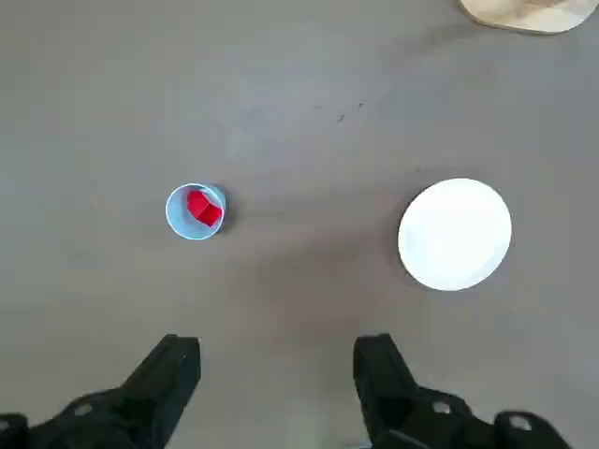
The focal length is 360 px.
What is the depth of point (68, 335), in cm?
59.9
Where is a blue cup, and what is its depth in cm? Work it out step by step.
Position in the image: (183, 224)
Endpoints: (196, 183), (196, 239)
Size in pixels = 239 - 183 = 56 px
Actual size ≈ 7.8 cm
Distance from the camera = focal length · actual size / size in pixels = 360 · 7.8 / 56 = 50.1 cm
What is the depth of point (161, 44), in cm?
50.8
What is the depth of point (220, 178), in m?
0.553
